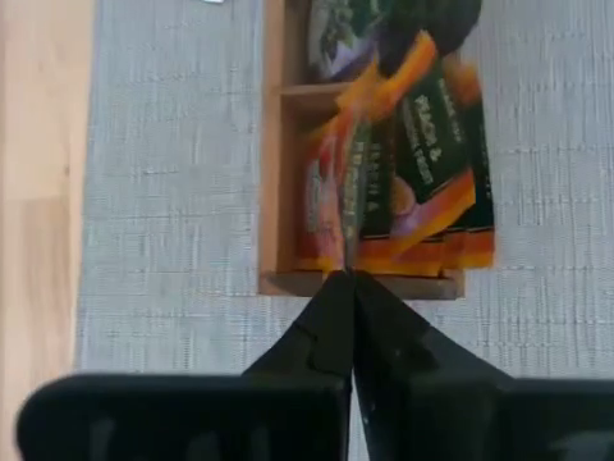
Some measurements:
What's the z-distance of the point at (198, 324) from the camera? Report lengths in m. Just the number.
0.22
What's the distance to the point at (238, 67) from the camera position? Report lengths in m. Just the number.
0.23
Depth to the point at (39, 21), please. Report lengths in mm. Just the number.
262
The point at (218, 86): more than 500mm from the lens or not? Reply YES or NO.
NO.
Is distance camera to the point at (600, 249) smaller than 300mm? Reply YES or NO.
YES.
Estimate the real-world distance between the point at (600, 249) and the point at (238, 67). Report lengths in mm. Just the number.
200
